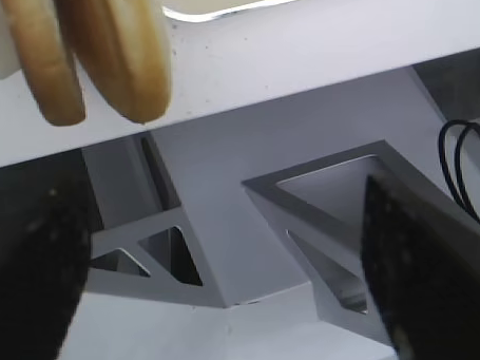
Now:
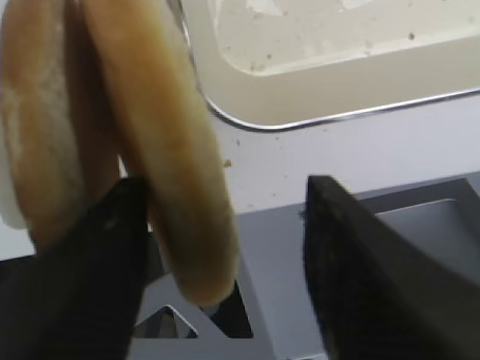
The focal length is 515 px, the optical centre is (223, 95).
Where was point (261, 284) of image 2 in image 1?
[209, 245]
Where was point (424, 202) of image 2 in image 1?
[349, 159]
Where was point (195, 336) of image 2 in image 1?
[147, 275]
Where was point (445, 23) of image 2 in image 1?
out of view
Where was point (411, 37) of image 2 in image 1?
out of view
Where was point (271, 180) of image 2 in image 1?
[204, 86]
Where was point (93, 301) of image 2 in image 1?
on the gripper
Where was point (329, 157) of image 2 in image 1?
[250, 64]
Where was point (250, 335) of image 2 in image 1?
[200, 282]
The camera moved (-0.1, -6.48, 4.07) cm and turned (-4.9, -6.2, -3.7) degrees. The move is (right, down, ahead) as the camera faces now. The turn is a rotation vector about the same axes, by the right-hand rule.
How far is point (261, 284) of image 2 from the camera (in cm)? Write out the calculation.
In image 1: (209, 245)
Lens distortion: small
Without the rotation = (209, 245) rotated by (4.9, 6.2, 3.7) degrees = (256, 199)
Parallax in y = 199 - 284 = -85 px
Pixels from centre = 199 - 95 = 104 px
Depth = (focal length * move down - pixels from centre * move ahead) / parallax = (515 * (-6.48) - 104 * 4.07) / (-85) = (-3337.2 - 423.28) / (-85) = -3760.48 / (-85) = 44.2 cm
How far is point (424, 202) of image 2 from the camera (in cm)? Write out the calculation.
In image 1: (349, 159)
Lens distortion: small
Without the rotation = (349, 159) rotated by (4.9, 6.2, 3.7) degrees = (406, 126)
Parallax in y = 126 - 202 = -76 px
Pixels from centre = 126 - 95 = 31 px
Depth = (focal length * move down - pixels from centre * move ahead) / parallax = (515 * (-6.48) - 31 * 4.07) / (-76) = (-3337.2 - 126.17) / (-76) = -3463.37 / (-76) = 45.6 cm
